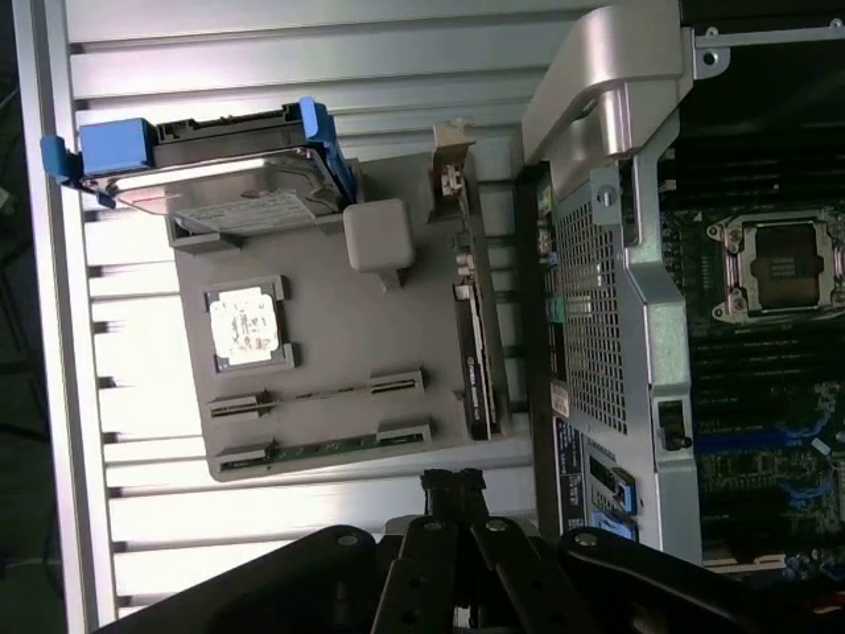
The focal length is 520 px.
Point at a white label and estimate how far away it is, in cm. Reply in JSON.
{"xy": [244, 330], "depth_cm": 34.8}
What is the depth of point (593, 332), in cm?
26.8
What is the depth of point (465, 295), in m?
0.294
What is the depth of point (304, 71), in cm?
37.3
